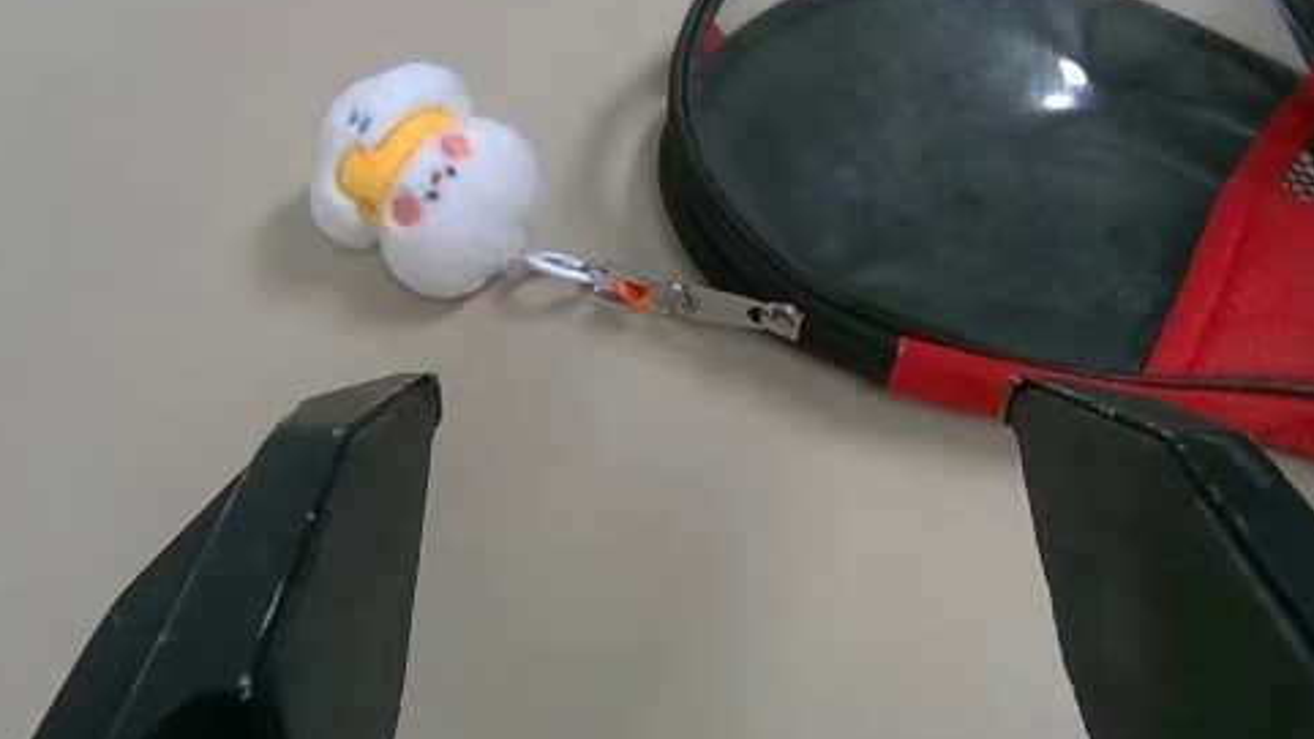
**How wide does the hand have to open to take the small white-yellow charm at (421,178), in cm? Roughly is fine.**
6 cm

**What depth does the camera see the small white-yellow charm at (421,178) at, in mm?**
243 mm

